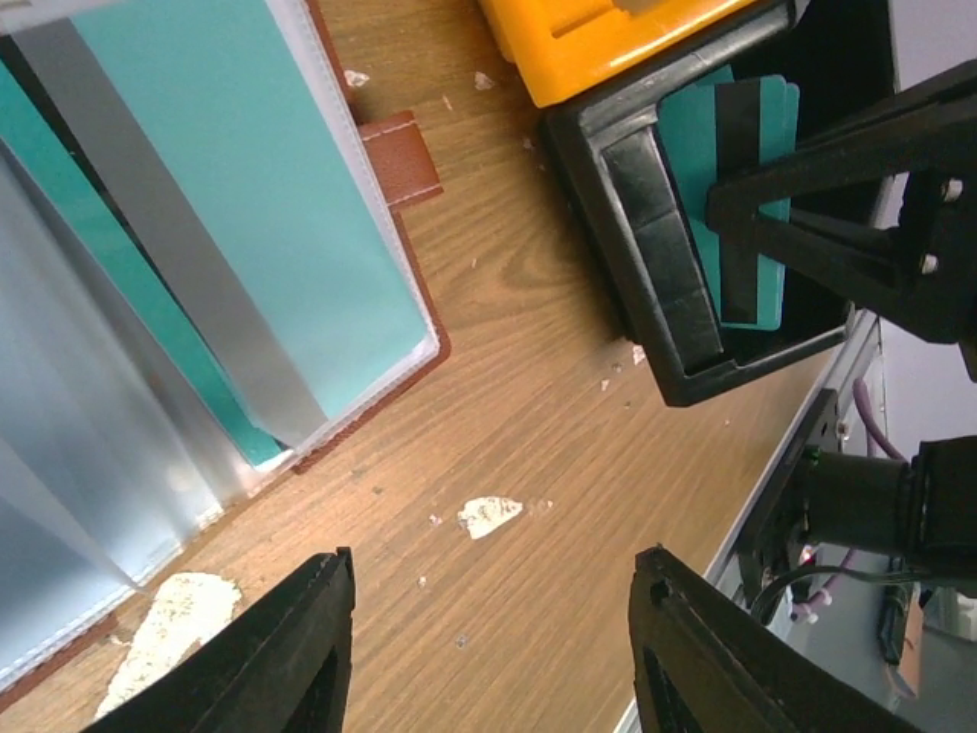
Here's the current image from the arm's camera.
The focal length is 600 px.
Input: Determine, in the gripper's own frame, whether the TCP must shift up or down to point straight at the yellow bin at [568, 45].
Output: The gripper should go up.
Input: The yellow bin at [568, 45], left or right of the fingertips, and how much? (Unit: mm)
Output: About 21 millimetres to the right, I think.
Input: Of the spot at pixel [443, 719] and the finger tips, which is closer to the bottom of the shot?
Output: The spot at pixel [443, 719] is nearer the bottom of the shot than the finger tips.
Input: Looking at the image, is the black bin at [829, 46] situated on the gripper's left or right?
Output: Should be right.
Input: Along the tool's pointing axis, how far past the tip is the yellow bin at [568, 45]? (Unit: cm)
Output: Around 10.8 centimetres forward.
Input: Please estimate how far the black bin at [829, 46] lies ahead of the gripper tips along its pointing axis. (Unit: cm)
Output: Still 22.3 centimetres.
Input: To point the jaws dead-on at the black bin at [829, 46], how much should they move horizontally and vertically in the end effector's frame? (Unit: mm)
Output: The gripper should go 149 millimetres to the right and 89 millimetres up.
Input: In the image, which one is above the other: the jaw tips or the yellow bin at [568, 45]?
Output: In the image, the yellow bin at [568, 45] is above the jaw tips.
